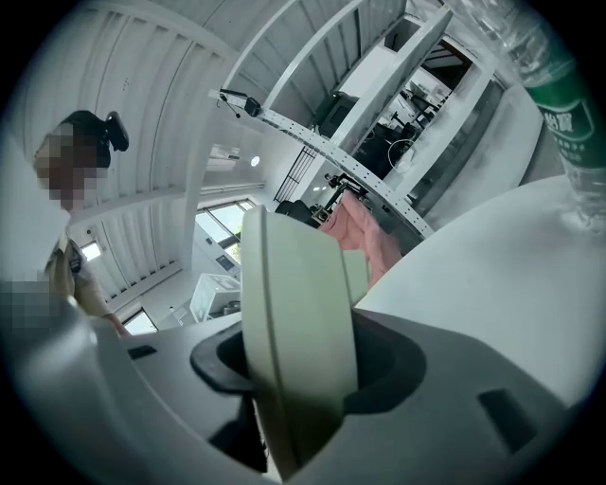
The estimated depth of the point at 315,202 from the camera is 7122 mm.
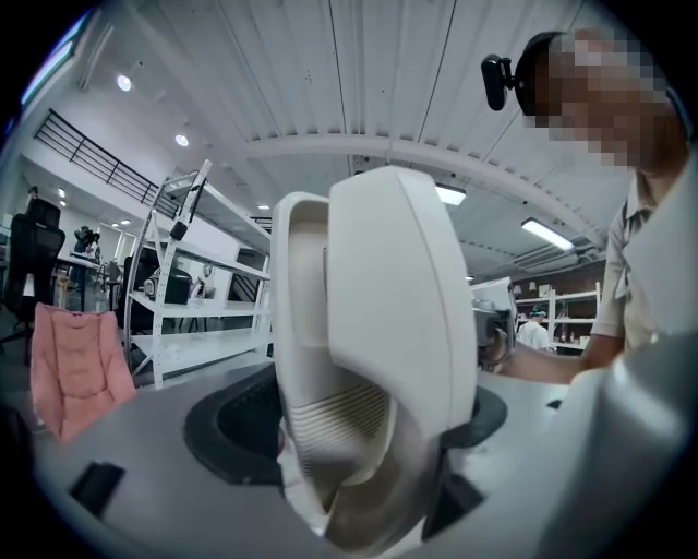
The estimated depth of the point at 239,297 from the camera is 5348 mm.
